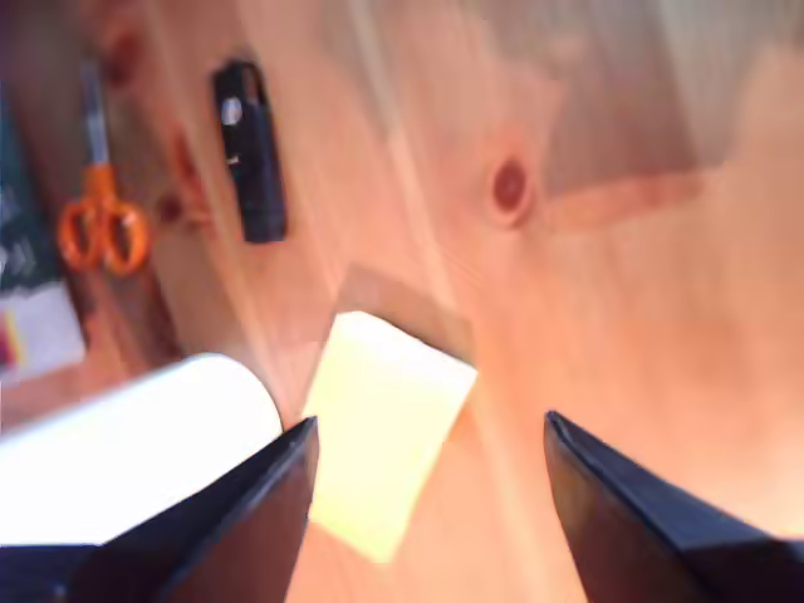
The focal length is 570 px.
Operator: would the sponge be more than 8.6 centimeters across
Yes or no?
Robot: No.
